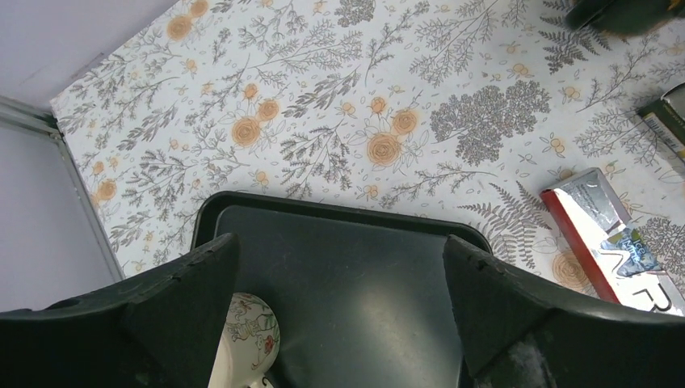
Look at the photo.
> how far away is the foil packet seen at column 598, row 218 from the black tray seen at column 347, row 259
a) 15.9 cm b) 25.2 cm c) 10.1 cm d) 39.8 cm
b
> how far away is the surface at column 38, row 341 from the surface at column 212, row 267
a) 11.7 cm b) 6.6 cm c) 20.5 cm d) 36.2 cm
b
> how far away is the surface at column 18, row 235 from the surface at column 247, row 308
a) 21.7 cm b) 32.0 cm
b
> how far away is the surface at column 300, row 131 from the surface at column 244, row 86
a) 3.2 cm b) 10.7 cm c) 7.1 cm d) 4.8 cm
b
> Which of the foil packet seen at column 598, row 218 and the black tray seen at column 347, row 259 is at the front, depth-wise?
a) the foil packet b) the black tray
a
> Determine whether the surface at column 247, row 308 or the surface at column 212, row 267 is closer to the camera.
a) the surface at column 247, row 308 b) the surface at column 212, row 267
b
